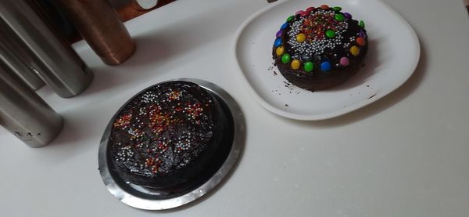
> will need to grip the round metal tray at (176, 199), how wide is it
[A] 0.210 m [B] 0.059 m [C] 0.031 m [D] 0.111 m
[A] 0.210 m
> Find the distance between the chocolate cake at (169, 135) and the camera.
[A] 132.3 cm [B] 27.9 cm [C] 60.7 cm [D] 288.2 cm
[C] 60.7 cm
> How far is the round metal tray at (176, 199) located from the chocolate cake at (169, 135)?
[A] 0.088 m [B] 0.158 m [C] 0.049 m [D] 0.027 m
[A] 0.088 m
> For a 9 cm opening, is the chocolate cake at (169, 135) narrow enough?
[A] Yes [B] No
[B] No
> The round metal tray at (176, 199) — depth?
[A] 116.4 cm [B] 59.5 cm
[B] 59.5 cm
